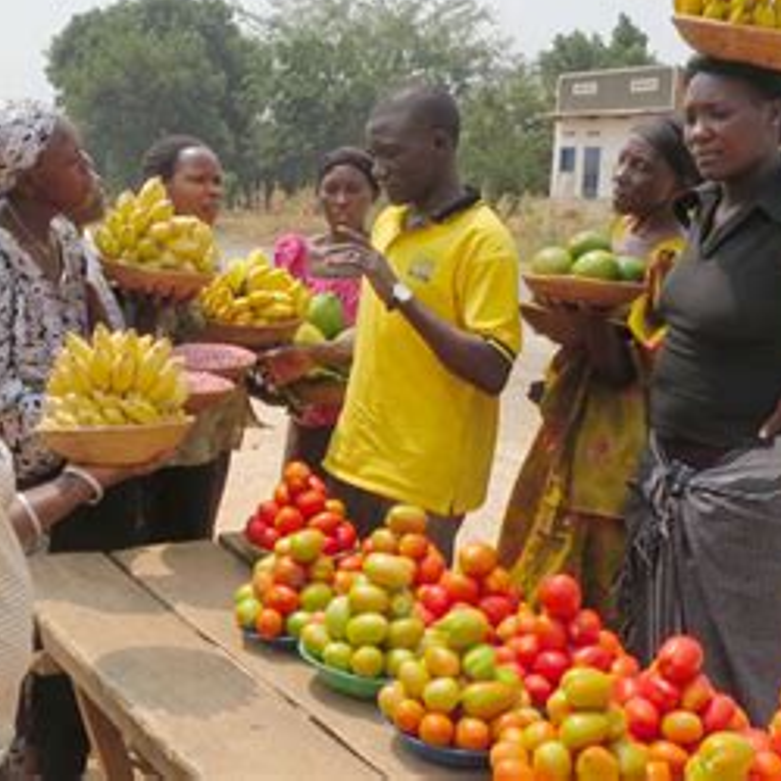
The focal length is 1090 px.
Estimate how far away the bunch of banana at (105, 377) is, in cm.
231.4
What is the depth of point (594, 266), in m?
2.93
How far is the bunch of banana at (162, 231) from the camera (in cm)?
318.2
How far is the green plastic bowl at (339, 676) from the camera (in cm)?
212.1
